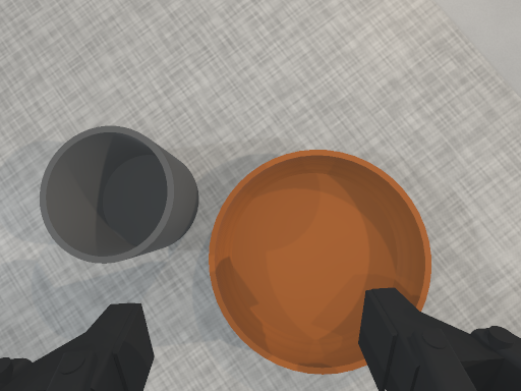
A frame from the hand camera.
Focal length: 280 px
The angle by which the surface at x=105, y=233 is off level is 88°.
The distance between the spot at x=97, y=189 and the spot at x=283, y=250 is 85 millimetres.
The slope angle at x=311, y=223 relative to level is 0°.
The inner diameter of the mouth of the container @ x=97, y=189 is 42 millimetres.
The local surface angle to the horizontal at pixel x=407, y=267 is 62°.
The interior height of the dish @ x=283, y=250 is 12 millimetres.
